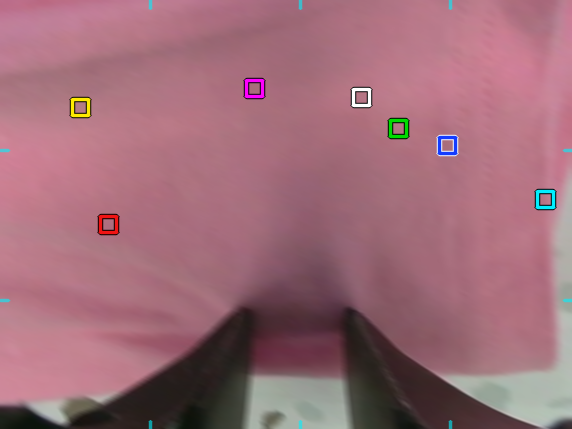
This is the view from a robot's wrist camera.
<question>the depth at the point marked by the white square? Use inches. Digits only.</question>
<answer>4.8</answer>
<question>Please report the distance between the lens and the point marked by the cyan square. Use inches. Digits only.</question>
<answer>5.2</answer>
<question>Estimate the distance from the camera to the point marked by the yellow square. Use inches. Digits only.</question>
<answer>4.9</answer>
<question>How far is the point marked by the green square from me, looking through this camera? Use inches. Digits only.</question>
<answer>4.9</answer>
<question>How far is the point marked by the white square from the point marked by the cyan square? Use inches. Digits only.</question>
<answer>2.2</answer>
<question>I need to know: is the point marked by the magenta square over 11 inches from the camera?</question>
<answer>No.</answer>
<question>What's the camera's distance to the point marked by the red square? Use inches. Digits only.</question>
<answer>5.3</answer>
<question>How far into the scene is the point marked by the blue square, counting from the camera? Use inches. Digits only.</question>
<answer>5.0</answer>
